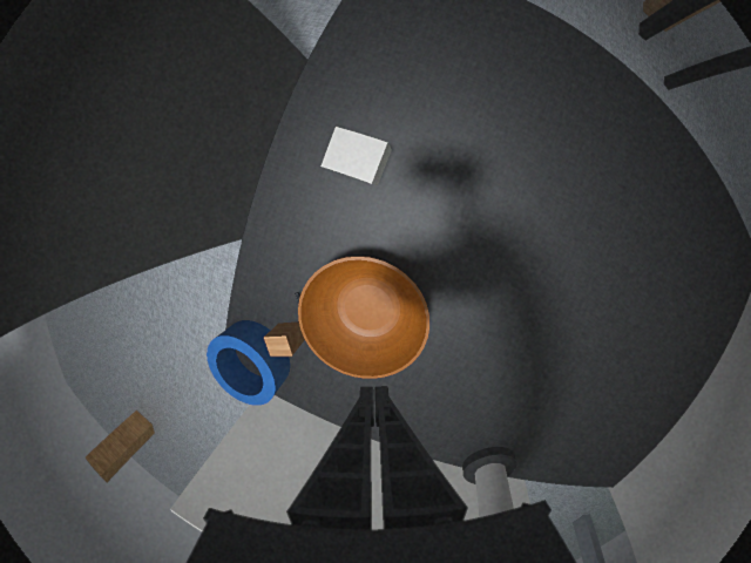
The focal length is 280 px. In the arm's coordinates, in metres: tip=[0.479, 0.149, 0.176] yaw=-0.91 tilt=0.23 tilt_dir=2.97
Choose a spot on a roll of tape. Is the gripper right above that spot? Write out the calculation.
Roll of tape: pixel (237, 372)
Where the gripper would land: (397, 299)
Offset right in the image ≈ -0.228 m
Offset up in the image ≈ -0.122 m
Image right, in the arm's axes = (cos(yaw), sin(yaw)) = (cos(-0.91), sin(-0.91)) = (0.614, -0.790)
Image up, in the arm's axes = (-sin(yaw), cos(yaw)) = (0.790, 0.614)
Move = offset right × image right + offset up × image up = -0.228 × (0.614, -0.790) + (-0.122) × (0.790, 0.614) = (-0.236, 0.105) m
Target = tip + move = (0.479, 0.149) + (-0.236, 0.105) = (0.243, 0.254) m
Length of the move = √((-0.236)² + 0.105²) = 0.258 m
Lined up (within 0.02 m)? 0.258 ≥ 0.02, so no
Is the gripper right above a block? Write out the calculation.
Block: pixel (284, 339)
Where the gripper would land: (397, 299)
Offset right in the image ≈ -0.123 m
Offset up in the image ≈ -0.042 m
Image right, in the arm's axes = (cos(yaw), sin(yaw)) = (cos(-0.91), sin(-0.91)) = (0.614, -0.790)
Image up, in the arm's axes = (-sin(yaw), cos(yaw)) = (0.790, 0.614)
Move = offset right × image right + offset up × image up = -0.123 × (0.614, -0.790) + (-0.042) × (0.790, 0.614) = (-0.109, 0.071) m
Target = tip + move = (0.479, 0.149) + (-0.109, 0.071) = (0.370, 0.220) m
Length of the move = √((-0.109)² + 0.071²) = 0.130 m
Lined up (within 0.02 m)? 0.130 ≥ 0.02, so no
